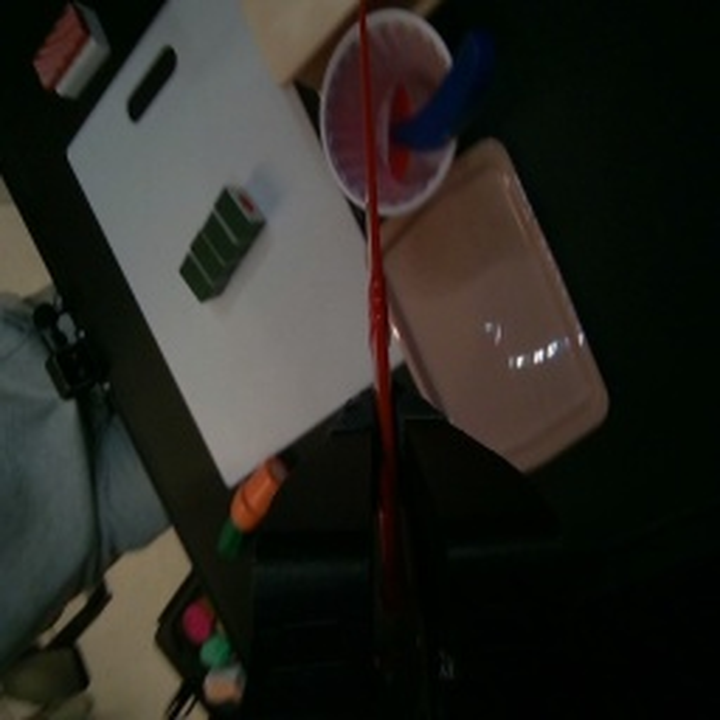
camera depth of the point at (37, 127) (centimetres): 52.6
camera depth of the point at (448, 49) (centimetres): 38.1
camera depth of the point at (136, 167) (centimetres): 49.5
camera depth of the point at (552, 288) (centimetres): 39.1
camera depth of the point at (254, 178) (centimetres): 45.5
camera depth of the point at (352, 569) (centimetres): 7.2
